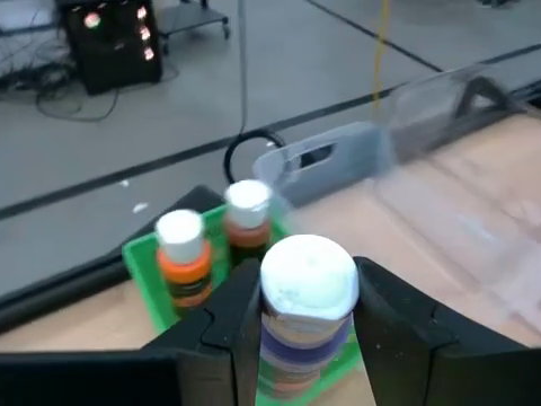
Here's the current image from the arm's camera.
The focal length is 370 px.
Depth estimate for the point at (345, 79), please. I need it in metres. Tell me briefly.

The depth is 2.40 metres.

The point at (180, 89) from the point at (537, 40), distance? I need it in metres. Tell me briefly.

My estimate is 2.87 metres.

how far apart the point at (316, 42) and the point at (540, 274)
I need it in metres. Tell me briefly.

The distance is about 2.79 metres.

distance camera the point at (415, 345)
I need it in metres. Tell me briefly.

Around 0.07 metres.

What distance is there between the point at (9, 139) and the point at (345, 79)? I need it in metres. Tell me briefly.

I'd say 1.96 metres.

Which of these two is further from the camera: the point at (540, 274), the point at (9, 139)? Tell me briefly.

The more distant is the point at (9, 139).

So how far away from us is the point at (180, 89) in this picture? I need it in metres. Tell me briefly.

Looks like 2.22 metres.

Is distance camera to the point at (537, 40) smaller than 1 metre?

no

